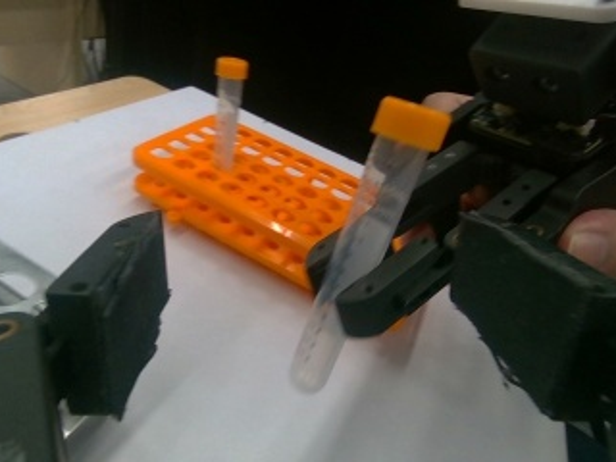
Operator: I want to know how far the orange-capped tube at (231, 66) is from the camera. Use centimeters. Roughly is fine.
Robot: From where the picture was taken, the orange-capped tube at (231, 66) is about 29cm away.
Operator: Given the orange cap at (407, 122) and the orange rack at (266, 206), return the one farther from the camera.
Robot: Of the orange cap at (407, 122) and the orange rack at (266, 206), the more remote from the camera is the orange rack.
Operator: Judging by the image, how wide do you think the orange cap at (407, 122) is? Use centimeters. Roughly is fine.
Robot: The width across the orange cap at (407, 122) works out to 1cm.
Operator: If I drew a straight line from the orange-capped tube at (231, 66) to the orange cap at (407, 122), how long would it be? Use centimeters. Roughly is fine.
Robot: The Euclidean distance from the orange-capped tube at (231, 66) to the orange cap at (407, 122) measures 20cm.
